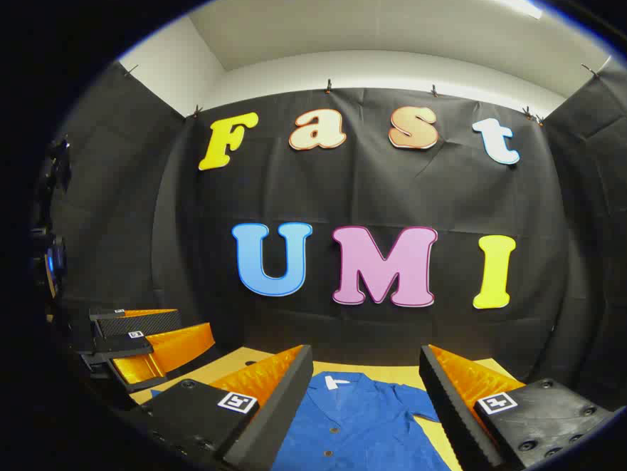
how far is the spot at (319, 383) from the spot at (269, 174) in real life
I need it in millimeters. Leave out the unit.
898
Between the spot at (275, 130) and the spot at (319, 383), which is at greater depth?
spot at (275, 130)
Tell me the distance between the spot at (275, 130) and the spot at (406, 149). I need it in millimeters. Leave out the unit.
562
